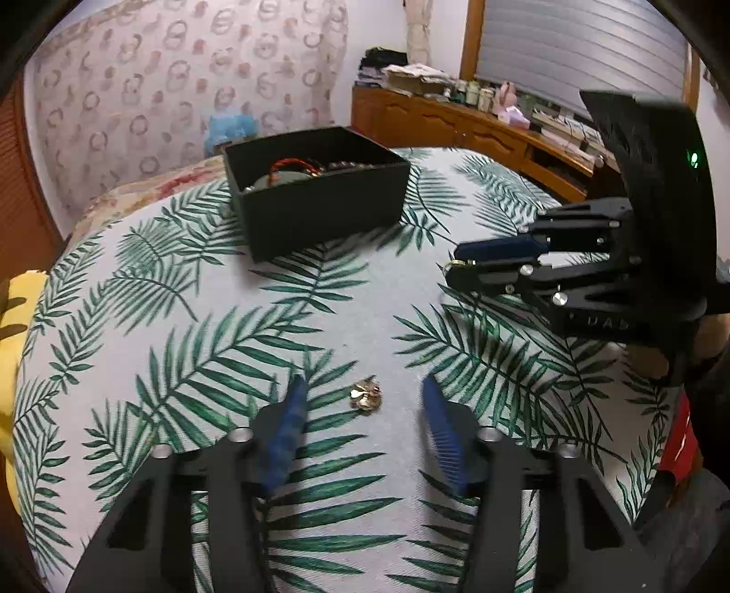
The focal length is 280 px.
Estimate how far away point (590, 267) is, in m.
0.100
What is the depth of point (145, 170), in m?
1.301
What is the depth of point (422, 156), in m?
0.351
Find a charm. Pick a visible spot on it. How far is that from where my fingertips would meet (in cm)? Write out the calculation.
Where the fingertips would meet: at (364, 383), depth: about 13.1 cm
Charm: at (365, 395), depth: about 13.1 cm
Ahead = object depth - fingertip depth = 13.1 - 13.1 = 0.0 cm
Right of the fingertips: about 0.1 cm
Down from the fingertips: about 0.6 cm
Total distance = sqrt(ahead^2 + right^2 + down^2) = sqrt(0.0^2 + 0.1^2 + 0.6^2) = 0.6 cm
